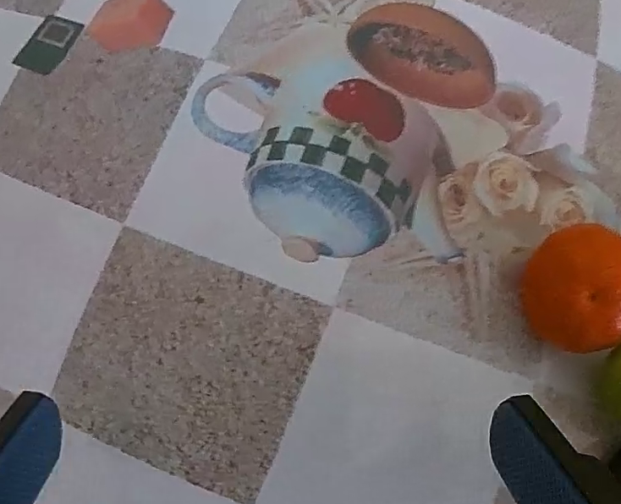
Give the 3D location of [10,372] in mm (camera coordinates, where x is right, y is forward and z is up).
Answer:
(-90, 135, -37)

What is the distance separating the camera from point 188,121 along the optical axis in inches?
6.19

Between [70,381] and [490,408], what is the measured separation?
0.402ft

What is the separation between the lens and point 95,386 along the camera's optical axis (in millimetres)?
136

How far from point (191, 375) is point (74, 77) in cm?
10.8

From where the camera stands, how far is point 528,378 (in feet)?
0.473

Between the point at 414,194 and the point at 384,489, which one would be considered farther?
the point at 414,194

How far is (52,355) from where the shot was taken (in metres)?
0.137

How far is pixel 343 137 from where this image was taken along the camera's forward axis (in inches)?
6.24

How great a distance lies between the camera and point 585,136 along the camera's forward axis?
0.164m

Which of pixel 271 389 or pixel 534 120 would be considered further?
pixel 534 120

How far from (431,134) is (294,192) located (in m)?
0.049

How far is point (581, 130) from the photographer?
0.164 meters

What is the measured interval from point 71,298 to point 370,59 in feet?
0.403

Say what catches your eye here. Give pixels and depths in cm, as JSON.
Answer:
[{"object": "table", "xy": [178, 351], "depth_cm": 14.1}]

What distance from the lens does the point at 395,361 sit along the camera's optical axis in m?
0.144

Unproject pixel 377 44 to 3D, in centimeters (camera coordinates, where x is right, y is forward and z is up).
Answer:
(2.4, 16.7, 7.1)
